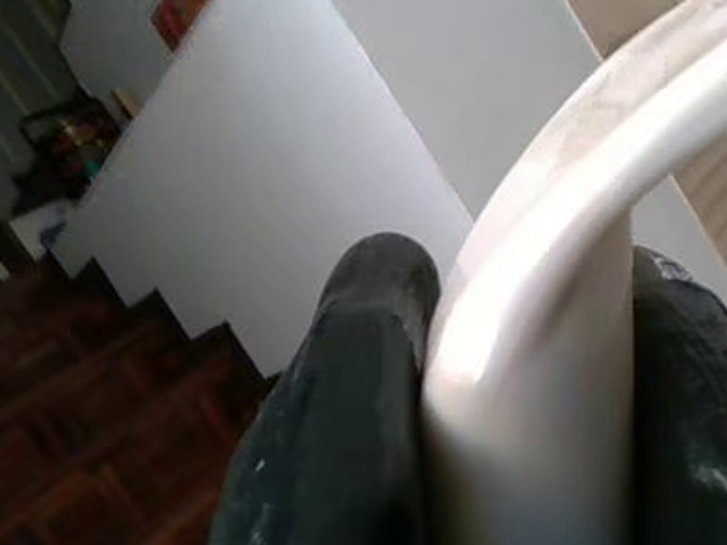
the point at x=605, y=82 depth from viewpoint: 6.3 centimeters
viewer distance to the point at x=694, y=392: 6.0 centimeters
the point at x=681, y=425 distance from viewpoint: 5.9 centimeters
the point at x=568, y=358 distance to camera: 5.9 centimeters
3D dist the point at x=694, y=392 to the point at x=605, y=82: 2.7 centimeters
